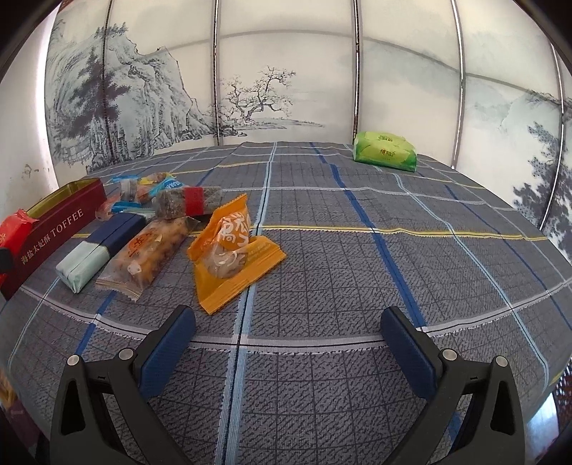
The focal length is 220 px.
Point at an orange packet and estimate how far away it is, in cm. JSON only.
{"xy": [229, 260], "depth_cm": 12.7}
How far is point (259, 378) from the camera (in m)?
0.087
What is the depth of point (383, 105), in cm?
62.4
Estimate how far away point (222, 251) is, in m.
0.127
